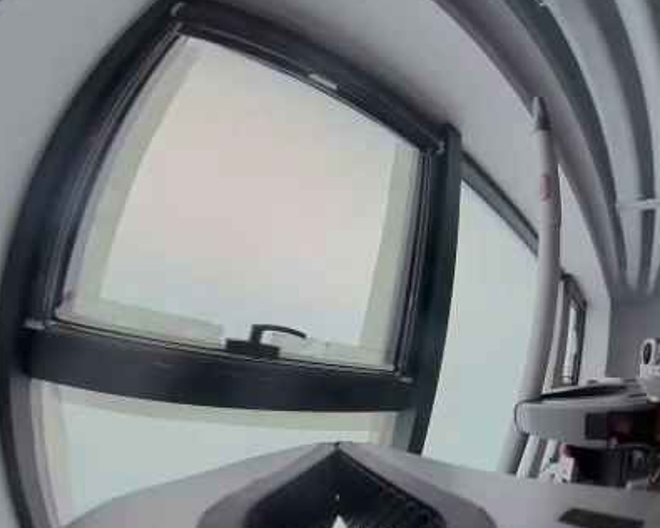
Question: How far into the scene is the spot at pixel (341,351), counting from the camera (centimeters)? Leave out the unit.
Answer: 62

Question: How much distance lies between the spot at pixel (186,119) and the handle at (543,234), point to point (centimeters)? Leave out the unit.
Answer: 68

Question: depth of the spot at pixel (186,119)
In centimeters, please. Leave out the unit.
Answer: 51

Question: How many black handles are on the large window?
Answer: There is one black handle on the large window.

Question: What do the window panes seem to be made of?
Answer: They seem to be made of glass.

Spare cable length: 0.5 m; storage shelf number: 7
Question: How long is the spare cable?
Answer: The spare cable is 0.5 m long.

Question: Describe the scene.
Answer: The view is tilted and curved, looking towards large windows with dark frames and pale light outside. A tall, thin white pole stands to the right, near some grey and black equipment. Part of a grey and black device shows at the bottom edge, and long pale strips run across the ceiling.

